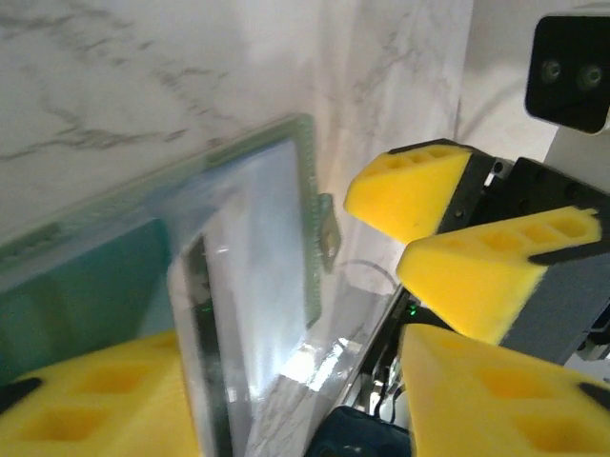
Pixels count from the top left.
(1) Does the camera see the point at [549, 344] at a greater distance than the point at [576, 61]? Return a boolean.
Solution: false
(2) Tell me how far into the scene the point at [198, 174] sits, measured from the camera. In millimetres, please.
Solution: 108
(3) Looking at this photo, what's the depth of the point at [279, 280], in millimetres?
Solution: 161
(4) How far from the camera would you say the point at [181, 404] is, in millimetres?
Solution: 71
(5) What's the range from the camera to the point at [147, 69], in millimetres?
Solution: 86
